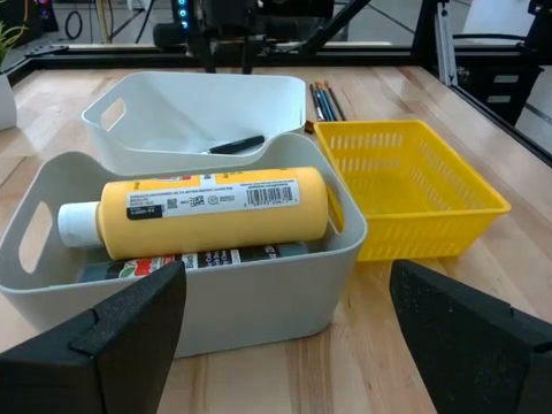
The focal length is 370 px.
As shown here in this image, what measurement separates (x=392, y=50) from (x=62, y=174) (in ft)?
2.226

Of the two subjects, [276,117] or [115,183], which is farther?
[276,117]

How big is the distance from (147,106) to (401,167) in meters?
0.288

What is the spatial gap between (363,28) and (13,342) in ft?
11.775

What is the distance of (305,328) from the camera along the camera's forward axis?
0.765ft

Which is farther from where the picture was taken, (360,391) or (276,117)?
(276,117)

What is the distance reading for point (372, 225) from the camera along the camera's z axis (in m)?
0.262

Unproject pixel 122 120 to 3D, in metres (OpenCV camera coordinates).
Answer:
(-0.165, -0.093, 0.391)

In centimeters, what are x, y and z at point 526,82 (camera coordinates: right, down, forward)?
(49.6, -24.8, 76.3)

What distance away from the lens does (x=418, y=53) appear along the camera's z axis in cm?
71.7

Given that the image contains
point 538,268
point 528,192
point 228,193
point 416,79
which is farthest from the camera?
point 416,79

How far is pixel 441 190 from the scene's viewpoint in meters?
0.344

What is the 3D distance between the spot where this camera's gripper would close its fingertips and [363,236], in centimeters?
10.1

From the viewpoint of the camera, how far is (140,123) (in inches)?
16.38

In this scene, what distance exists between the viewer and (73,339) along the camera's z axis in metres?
0.060

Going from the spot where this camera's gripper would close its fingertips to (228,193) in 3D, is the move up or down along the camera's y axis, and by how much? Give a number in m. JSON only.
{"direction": "up", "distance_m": 0.028}

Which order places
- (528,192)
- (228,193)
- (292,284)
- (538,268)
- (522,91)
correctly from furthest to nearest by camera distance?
(522,91)
(528,192)
(538,268)
(228,193)
(292,284)

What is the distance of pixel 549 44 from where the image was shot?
76.1 cm

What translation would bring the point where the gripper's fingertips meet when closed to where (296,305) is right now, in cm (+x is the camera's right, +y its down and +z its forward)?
(0.7, 3.6, 10.4)

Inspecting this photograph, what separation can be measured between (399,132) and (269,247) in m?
0.219

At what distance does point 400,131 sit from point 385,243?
153mm

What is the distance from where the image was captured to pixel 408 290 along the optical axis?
0.097 meters

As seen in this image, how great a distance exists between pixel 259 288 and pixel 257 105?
0.277 metres

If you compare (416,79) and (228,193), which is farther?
(416,79)

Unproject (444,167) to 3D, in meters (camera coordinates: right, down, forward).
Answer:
(0.150, -0.035, 0.341)

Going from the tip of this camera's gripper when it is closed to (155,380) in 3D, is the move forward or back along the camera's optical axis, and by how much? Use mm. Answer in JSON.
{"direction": "back", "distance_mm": 29}

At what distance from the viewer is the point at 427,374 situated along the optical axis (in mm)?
90
